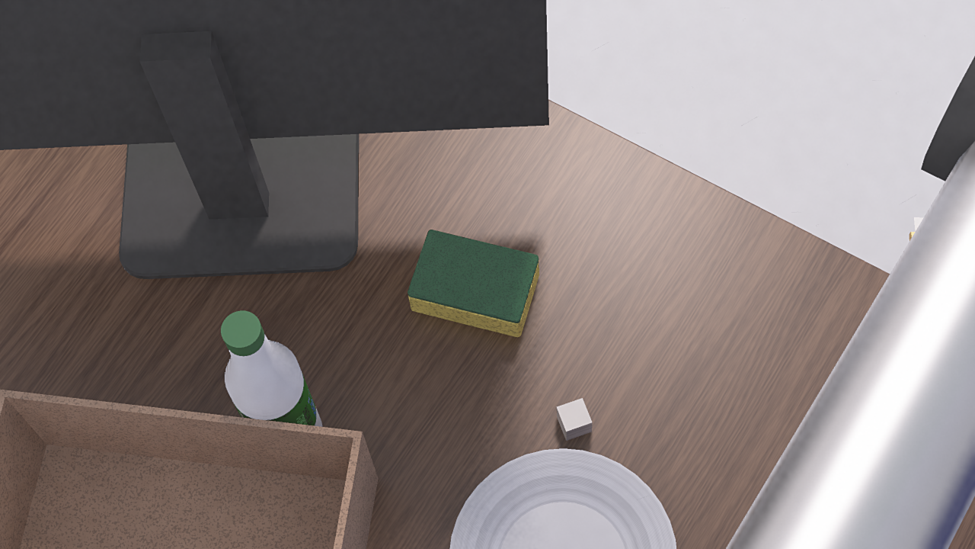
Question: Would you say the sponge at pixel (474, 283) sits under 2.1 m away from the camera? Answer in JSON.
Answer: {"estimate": true}

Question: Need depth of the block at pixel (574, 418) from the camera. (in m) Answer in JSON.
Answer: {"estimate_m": 1.40}

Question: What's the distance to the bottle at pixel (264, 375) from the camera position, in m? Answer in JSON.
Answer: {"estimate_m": 1.27}

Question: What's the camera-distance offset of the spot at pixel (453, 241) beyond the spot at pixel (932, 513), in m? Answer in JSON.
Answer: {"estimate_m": 0.76}

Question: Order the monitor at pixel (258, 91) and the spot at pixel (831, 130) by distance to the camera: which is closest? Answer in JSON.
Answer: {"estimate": "monitor at pixel (258, 91)"}

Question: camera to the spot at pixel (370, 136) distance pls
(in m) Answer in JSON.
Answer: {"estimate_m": 1.55}

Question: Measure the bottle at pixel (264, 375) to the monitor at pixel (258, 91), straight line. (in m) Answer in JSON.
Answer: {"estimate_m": 0.25}

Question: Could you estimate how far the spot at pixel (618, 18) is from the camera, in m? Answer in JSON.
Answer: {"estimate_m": 2.36}

